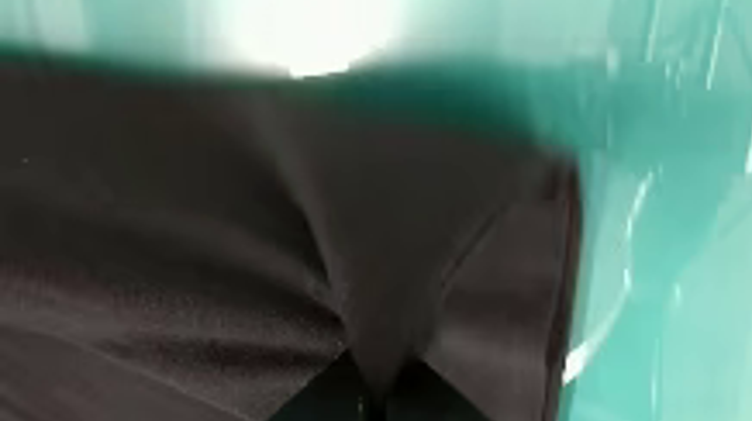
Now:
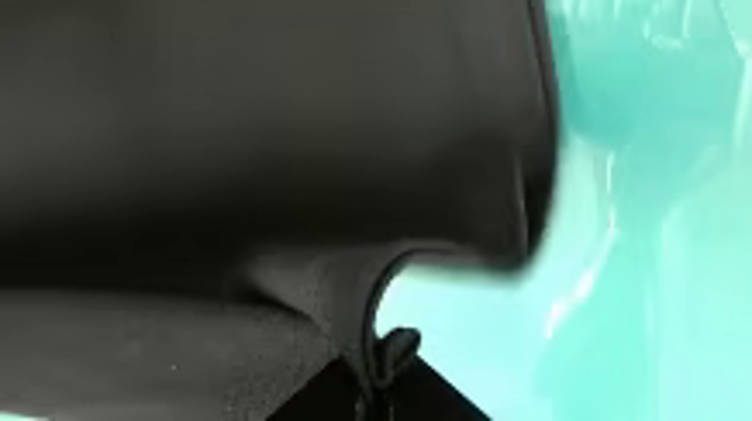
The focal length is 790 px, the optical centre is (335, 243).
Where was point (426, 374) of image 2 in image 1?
on the gripper
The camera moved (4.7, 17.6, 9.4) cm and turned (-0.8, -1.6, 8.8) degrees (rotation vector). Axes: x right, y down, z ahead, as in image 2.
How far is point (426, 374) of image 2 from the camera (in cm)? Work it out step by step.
Match in image 1: it moves with the camera, so can't triangulate
Depth by eye: about 14.9 cm
